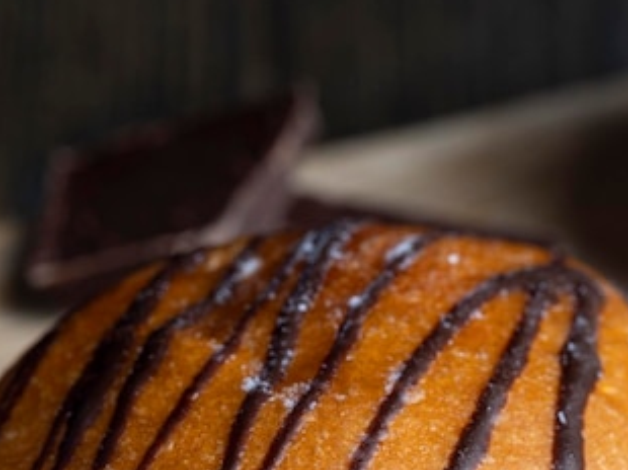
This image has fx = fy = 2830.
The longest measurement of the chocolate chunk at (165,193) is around 1.8 in.
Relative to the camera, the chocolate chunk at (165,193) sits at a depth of 16.1 in.
